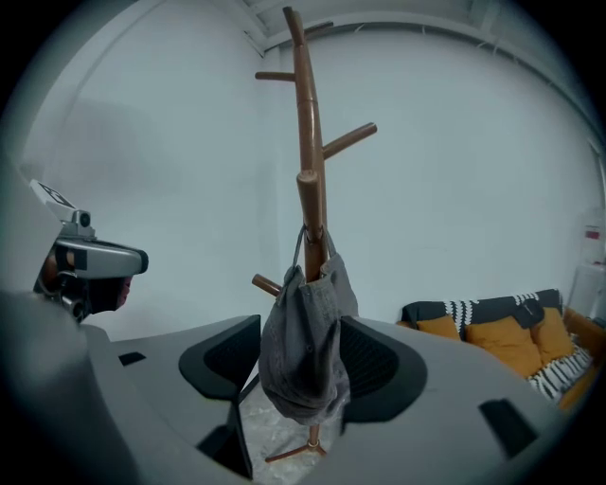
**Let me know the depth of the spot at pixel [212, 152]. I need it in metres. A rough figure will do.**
0.46 m

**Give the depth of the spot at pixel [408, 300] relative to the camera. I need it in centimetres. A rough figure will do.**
57 cm

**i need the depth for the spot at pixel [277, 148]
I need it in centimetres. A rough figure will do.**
68 cm

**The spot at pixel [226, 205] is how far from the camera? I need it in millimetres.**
571 mm

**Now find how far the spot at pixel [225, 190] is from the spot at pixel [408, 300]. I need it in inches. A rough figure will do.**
39 in

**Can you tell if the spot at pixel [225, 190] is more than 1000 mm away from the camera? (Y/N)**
N

